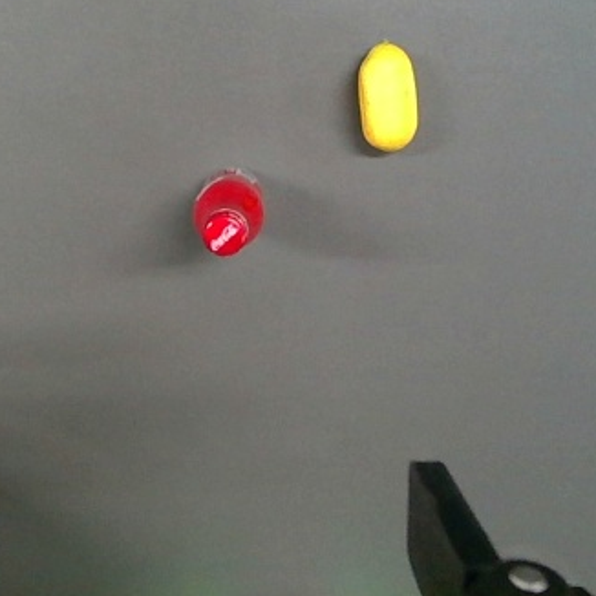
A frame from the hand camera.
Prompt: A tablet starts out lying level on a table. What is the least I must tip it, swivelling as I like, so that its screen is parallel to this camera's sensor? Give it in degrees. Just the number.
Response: 17

